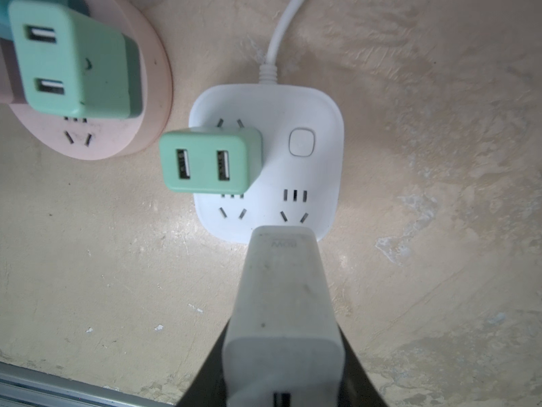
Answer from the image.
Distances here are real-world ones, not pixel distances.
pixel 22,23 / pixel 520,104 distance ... 10.5 inches
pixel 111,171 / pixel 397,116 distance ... 8.8 inches
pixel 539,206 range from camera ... 6.3 inches
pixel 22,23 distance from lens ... 3.7 inches
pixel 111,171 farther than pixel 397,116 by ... 1.5 inches
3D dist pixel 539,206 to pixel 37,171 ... 15.7 inches
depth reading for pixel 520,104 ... 5.6 inches
